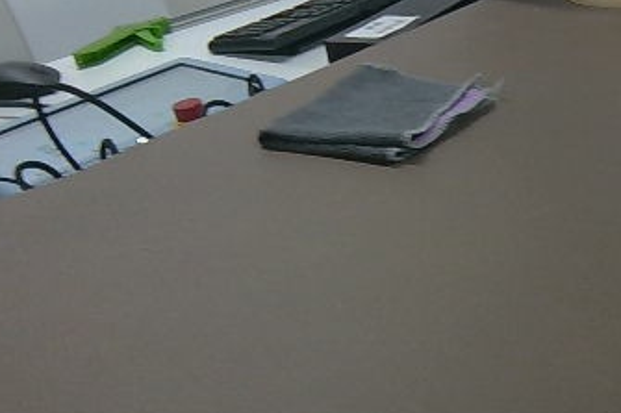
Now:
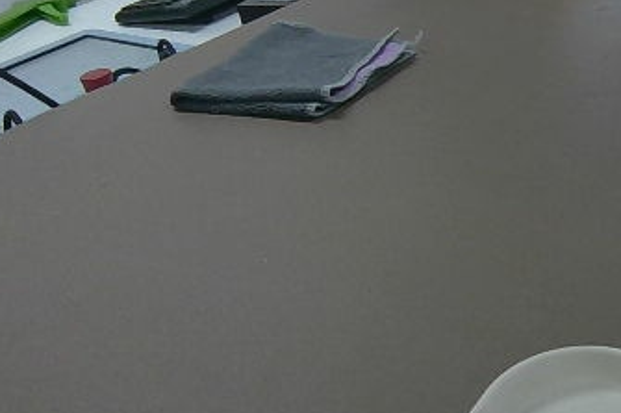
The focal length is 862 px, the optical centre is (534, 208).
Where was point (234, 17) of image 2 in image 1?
[321, 51]
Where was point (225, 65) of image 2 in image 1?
[311, 106]
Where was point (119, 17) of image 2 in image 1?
[212, 46]
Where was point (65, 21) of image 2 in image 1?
[161, 47]
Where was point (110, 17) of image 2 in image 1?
[203, 45]
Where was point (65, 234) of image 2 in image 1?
[152, 267]
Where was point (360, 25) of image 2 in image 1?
[442, 68]
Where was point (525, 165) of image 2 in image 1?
[598, 223]
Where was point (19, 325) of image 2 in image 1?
[104, 357]
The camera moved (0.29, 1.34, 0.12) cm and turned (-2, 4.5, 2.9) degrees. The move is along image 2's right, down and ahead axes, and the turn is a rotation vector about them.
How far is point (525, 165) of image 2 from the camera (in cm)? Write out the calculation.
In image 1: (598, 223)
Lens distortion: small
With the camera's turn undone = (598, 223) rotated by (2, -4.5, -2.9) degrees = (530, 191)
Parallax in y = 191 - 165 = 26 px
Pixels from centre = 191 - 208 = -17 px
Depth = (focal length * move down - pixels from centre * move ahead) / parallax = (862 * 1.34 - (-17) * 0.12) / 26 = (1155.08 - (-2.04)) / 26 = 1157.12 / 26 = 44.5 cm
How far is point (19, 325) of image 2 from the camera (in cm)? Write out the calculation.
In image 1: (104, 357)
Lens distortion: small
With the camera's turn undone = (104, 357) rotated by (2, -4.5, -2.9) degrees = (27, 356)
Parallax in y = 356 - 325 = 31 px
Pixels from centre = 356 - 208 = 148 px
Depth = (focal length * move down - pixels from centre * move ahead) / parallax = (862 * 1.34 - 148 * 0.12) / 31 = (1155.08 - 17.76) / 31 = 1137.32 / 31 = 36.7 cm
